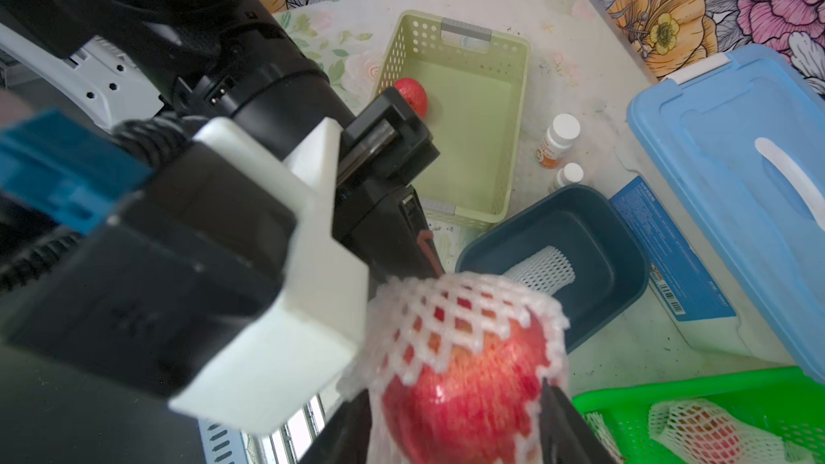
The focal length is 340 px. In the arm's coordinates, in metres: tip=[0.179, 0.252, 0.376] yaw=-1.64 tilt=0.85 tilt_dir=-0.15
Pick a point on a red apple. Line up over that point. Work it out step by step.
Red apple: at (467, 394)
Spot straight below the gripper: (456, 401)
Gap right in the image ~ 0.003 m
Gap up in the image ~ 0.002 m
Image right, in the arm's axes = (cos(yaw), sin(yaw)) = (cos(-1.64), sin(-1.64)) = (-0.069, -0.998)
Image up, in the arm's axes = (-sin(yaw), cos(yaw)) = (0.998, -0.069)
Move = gap right * image right + gap up * image up = 0.003 * (-0.069, -0.998) + 0.002 * (0.998, -0.069) = (0.002, -0.003) m
Target = tip + move = (0.179, 0.252) + (0.002, -0.003) = (0.181, 0.249) m
Distance to move = sqrt(0.002**2 + (-0.003)**2) = 0.004 m
Already lined up (within 0.02 m)? 0.004 < 0.02, so yes
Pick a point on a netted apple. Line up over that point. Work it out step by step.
Netted apple: at (706, 435)
Spot straight below the gripper: (456, 401)
Gap right in the image ~ 0.317 m
Gap up in the image ~ -0.067 m
Image right, in the arm's axes = (cos(yaw), sin(yaw)) = (cos(-1.64), sin(-1.64)) = (-0.069, -0.998)
Image up, in the arm's axes = (-sin(yaw), cos(yaw)) = (0.998, -0.069)
Move = gap right * image right + gap up * image up = 0.317 * (-0.069, -0.998) + (-0.067) * (0.998, -0.069) = (-0.089, -0.312) m
Target = tip + move = (0.179, 0.252) + (-0.089, -0.312) = (0.090, -0.060) m
Distance to move = sqrt((-0.089)**2 + (-0.312)**2) = 0.324 m
Already lined up (within 0.02 m)? 0.324 >= 0.02, so no
